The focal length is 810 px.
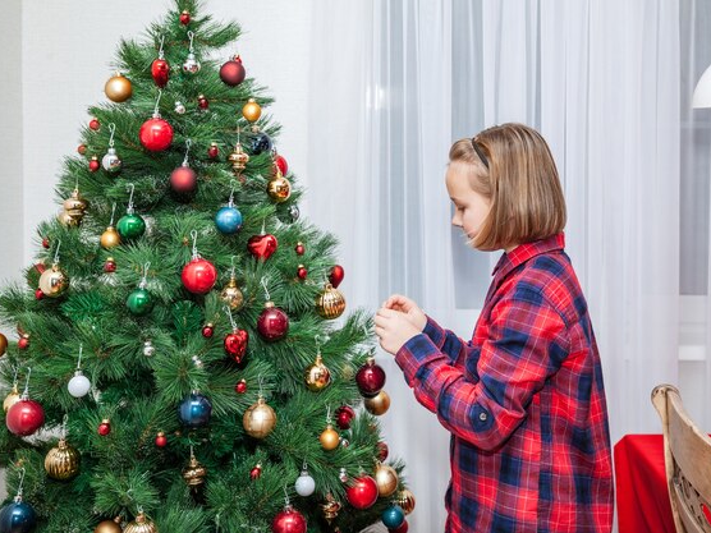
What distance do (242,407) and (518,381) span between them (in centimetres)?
44

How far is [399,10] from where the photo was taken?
2.35m

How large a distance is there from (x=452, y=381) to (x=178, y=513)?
473 mm

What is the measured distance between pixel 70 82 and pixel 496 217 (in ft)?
5.19

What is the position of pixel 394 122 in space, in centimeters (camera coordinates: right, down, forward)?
(11, -42, 238)

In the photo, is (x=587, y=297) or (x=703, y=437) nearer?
(x=703, y=437)

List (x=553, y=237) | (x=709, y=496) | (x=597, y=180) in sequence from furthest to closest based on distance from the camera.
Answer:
(x=597, y=180) → (x=553, y=237) → (x=709, y=496)

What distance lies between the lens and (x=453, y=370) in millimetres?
1337

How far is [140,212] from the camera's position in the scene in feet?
4.74

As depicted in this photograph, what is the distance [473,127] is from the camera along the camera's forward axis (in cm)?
238

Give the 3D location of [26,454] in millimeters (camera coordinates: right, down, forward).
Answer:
(-538, 307, 1334)

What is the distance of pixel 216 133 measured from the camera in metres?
1.43

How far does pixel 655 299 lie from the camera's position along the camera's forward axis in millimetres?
2355

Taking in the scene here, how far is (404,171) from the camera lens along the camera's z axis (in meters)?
2.36

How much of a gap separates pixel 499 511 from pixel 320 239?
61 centimetres

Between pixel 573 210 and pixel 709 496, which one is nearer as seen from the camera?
pixel 709 496

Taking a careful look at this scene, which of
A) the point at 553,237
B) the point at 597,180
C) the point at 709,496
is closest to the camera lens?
the point at 709,496

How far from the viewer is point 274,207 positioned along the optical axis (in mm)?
1442

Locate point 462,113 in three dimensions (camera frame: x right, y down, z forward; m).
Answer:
(0.31, -0.45, 2.38)

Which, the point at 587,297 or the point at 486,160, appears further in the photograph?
the point at 587,297

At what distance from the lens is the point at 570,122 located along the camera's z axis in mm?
2316

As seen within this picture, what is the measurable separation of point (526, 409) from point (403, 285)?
1077 mm

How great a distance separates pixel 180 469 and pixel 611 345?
4.70 ft
